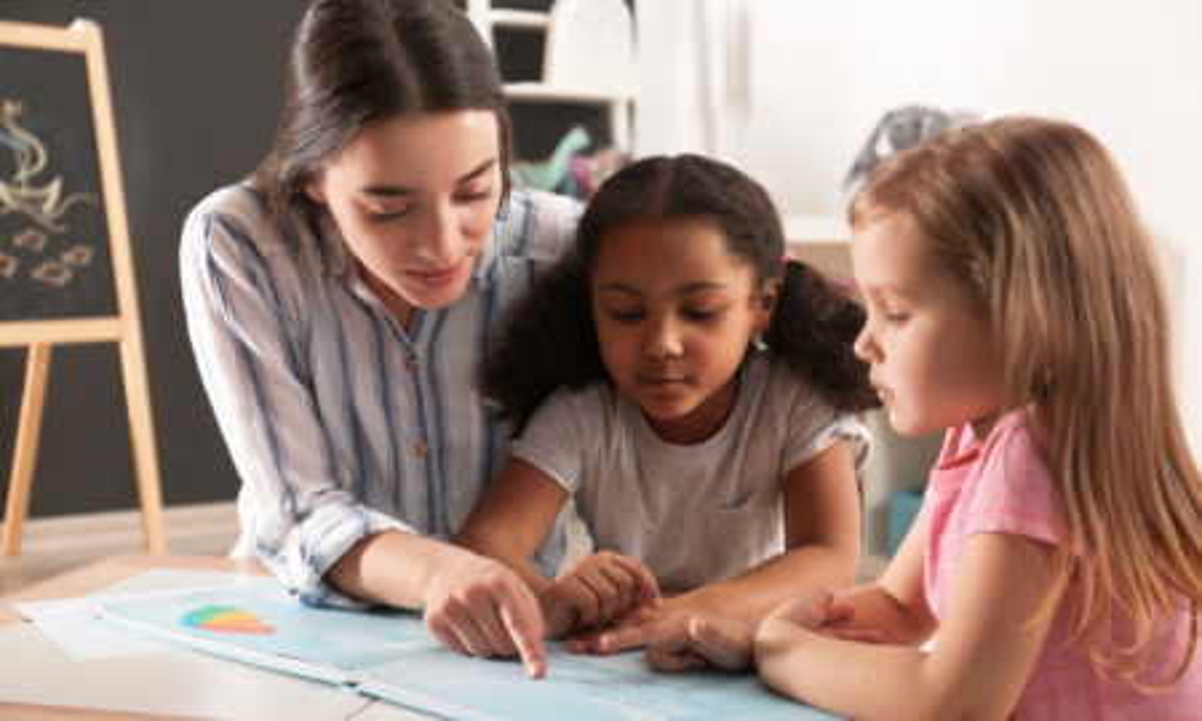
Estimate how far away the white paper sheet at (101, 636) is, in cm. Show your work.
Edges: (40, 633), (263, 578)
Real size ≈ 18.0 cm
Size in the image = sqrt((263 - 40)^2 + (633 - 578)^2) = 230 px
Focal length ≈ 1330 px
Depth = focal length * real size / size in the image = 1330 * 18.0 / 230 = 104.1 cm
